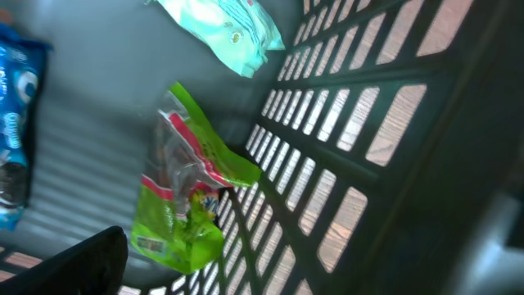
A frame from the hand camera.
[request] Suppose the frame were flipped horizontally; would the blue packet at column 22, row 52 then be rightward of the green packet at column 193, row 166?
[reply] Yes
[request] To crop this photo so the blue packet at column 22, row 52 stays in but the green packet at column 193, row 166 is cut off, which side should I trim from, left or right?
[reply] Right
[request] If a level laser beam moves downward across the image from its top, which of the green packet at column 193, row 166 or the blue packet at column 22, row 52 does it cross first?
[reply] The blue packet
